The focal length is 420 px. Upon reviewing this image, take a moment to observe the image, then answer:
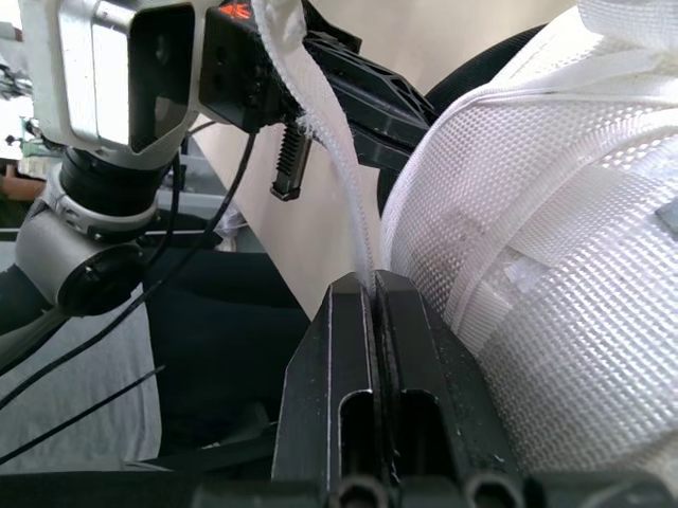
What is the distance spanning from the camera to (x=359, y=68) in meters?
0.133

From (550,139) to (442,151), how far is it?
0.027 m

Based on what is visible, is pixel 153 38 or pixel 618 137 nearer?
pixel 618 137

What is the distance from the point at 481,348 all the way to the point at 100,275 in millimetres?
242

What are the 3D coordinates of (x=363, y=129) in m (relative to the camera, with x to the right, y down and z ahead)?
(0.008, -0.042, 0.135)

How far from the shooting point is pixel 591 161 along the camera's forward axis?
7.4cm

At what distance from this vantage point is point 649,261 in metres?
0.061

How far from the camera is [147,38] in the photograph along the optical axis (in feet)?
0.359

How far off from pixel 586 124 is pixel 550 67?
2.4 cm

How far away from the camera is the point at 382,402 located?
0.213 ft

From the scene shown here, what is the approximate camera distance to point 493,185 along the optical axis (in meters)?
0.089

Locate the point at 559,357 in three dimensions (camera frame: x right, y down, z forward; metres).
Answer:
(0.036, 0.016, 0.067)

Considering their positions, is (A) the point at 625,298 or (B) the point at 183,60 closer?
(A) the point at 625,298

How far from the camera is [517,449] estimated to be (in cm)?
6.8

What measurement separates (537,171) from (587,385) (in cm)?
4.1

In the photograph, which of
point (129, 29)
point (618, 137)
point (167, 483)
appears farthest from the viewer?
point (129, 29)

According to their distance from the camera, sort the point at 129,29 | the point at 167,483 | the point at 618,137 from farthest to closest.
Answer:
the point at 129,29 > the point at 618,137 > the point at 167,483

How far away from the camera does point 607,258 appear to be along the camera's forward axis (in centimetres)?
6.5

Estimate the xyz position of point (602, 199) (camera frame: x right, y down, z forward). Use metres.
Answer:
(0.045, -0.010, 0.070)

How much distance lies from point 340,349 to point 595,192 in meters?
0.052

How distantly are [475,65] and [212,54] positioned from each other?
88 millimetres

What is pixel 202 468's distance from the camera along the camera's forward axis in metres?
0.492

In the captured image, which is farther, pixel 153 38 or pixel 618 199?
pixel 153 38
